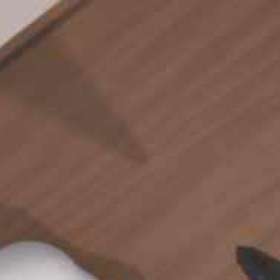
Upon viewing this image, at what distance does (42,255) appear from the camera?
147mm

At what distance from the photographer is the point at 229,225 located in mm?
184

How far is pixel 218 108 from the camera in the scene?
178mm

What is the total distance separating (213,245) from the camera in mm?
184

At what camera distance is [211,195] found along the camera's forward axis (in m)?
0.181

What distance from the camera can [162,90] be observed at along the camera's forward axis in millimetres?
174

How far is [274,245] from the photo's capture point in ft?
0.615

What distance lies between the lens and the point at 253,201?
0.184 meters
